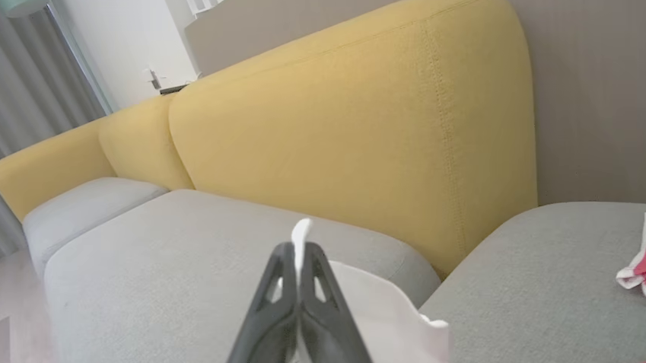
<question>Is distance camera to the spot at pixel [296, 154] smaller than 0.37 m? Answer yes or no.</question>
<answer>No</answer>
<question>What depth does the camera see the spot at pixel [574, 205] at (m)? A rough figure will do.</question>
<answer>Around 0.56 m.</answer>
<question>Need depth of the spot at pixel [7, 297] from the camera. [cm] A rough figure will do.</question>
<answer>Around 179 cm.</answer>
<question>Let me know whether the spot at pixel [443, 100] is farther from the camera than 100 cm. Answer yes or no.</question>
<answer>No</answer>
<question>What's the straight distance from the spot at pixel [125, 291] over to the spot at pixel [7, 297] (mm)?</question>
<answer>Roughly 1779 mm in a straight line.</answer>
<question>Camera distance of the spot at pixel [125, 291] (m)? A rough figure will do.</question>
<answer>Estimated at 0.67 m.</answer>
